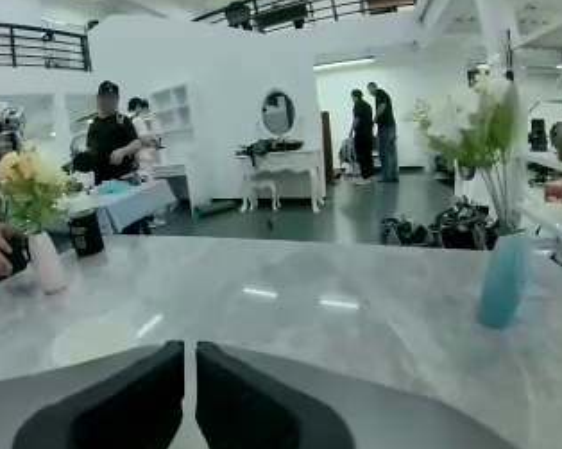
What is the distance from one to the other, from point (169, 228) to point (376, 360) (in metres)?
3.214

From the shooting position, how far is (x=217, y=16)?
4903mm

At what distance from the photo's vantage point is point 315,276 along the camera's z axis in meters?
0.493

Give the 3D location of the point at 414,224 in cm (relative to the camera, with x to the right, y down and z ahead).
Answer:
(110.9, 0.4, 229.2)

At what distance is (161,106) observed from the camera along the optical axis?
143.33 inches

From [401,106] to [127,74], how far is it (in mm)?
5177

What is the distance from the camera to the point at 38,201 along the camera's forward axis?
1.232 feet

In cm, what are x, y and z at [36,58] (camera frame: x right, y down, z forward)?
(-406.6, -304.7, 296.2)

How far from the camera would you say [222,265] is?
540 millimetres

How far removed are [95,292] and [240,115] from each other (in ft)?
11.762

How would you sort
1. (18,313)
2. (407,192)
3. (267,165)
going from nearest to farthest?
(18,313)
(267,165)
(407,192)

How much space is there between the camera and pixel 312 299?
0.423m

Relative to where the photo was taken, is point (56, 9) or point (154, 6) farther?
point (154, 6)

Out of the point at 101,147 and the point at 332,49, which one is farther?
the point at 332,49

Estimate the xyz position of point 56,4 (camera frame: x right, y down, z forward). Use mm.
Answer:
(-4648, -5167, 3596)

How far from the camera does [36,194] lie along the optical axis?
14.74 inches

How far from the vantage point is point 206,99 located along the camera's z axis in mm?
3604

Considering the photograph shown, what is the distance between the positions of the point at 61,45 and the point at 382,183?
6573mm

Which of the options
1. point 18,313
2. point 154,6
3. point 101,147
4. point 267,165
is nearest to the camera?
point 18,313

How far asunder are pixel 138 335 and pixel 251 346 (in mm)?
158

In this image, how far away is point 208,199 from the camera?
12.909 feet

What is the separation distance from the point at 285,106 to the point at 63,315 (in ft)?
11.840

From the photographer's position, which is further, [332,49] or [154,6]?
[154,6]
